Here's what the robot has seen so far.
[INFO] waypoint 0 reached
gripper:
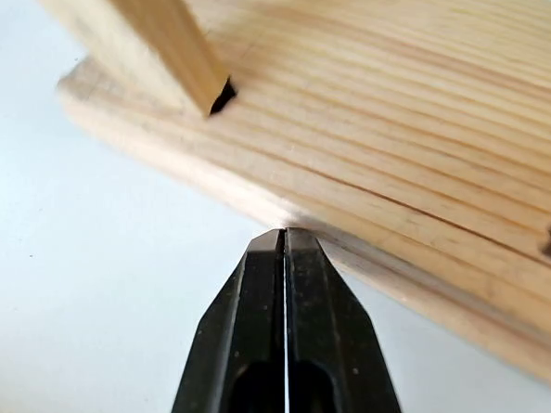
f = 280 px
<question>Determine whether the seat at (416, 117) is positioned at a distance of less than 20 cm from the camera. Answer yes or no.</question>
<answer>Yes.</answer>
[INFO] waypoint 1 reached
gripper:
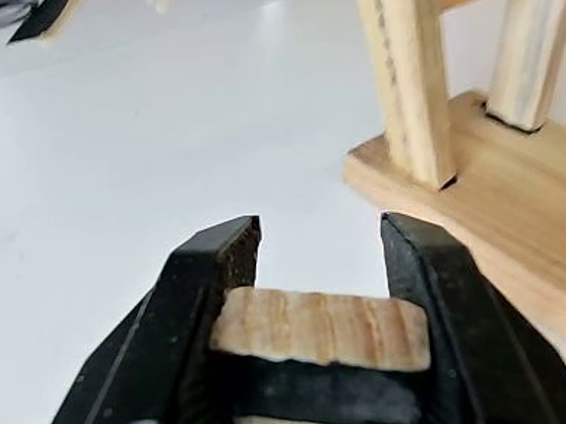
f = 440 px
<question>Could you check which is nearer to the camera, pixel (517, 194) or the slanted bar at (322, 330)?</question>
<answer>The slanted bar at (322, 330) is closer to the camera.</answer>
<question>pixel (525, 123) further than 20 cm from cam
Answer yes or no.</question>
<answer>Yes.</answer>
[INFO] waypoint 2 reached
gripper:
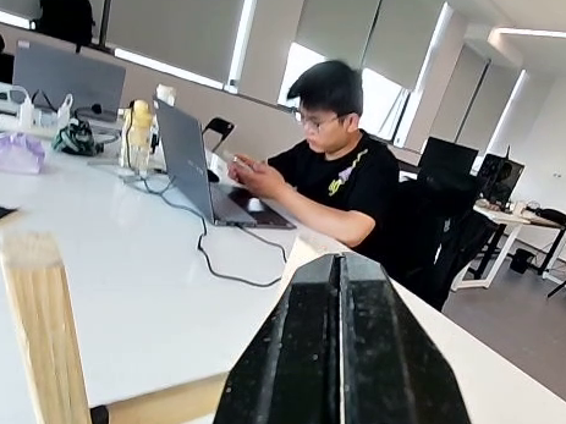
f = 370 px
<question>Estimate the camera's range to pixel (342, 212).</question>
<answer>Around 101.6 cm.</answer>
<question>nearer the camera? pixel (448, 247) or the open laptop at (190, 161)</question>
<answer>Going with the open laptop at (190, 161).</answer>
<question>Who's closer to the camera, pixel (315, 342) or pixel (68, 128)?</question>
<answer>Pixel (315, 342) is closest.</answer>
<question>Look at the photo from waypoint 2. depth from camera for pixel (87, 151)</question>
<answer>Its depth is about 107.9 cm.</answer>
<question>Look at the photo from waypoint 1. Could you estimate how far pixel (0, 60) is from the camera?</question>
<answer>50.1 cm.</answer>
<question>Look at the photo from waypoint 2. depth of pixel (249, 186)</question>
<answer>Depth: 112.1 cm.</answer>
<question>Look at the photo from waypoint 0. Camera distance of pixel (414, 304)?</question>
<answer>Estimated at 8.6 cm.</answer>
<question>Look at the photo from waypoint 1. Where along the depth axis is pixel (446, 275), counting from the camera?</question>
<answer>I'd estimate 6.7 cm.</answer>
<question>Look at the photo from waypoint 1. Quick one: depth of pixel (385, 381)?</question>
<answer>Approximately 6.1 cm.</answer>
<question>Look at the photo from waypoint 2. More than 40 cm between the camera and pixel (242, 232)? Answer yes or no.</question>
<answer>Yes.</answer>
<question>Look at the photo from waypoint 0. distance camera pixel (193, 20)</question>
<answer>It's roughly 9.6 cm from the lens.</answer>
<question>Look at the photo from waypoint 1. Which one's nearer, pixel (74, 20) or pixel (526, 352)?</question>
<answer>Pixel (526, 352) is in front.</answer>
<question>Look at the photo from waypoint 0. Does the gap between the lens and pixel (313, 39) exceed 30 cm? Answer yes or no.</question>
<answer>No.</answer>
